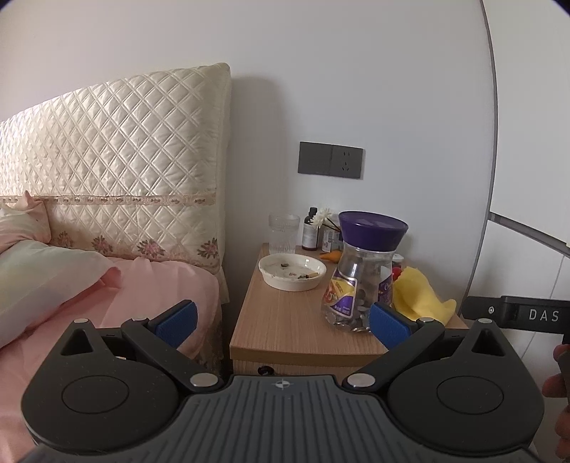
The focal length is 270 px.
i need the depth for point [393, 214]
[inches] Return JSON.
Answer:
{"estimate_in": 28.6}
Can you tell how far point [371, 44] is from the camera? [inches] Return JSON.
Answer:
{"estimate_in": 22.8}
From the camera, how far is point [393, 222]? [inches] Return JSON.
Answer:
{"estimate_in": 14.0}
As seen in the photo, which lies farther from the camera: point [299, 174] or point [314, 296]? Return JSON.
Answer:
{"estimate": "point [299, 174]"}
What's the depth to point [372, 106]? [inches] Return JSON.
Answer:
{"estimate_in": 25.1}
I want to know how far point [224, 236] is from the camera. [inches] Return JSON.
Answer:
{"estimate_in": 28.7}
From point [371, 44], how far is point [224, 236]? [inches] Return JSON.
Answer:
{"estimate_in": 27.5}
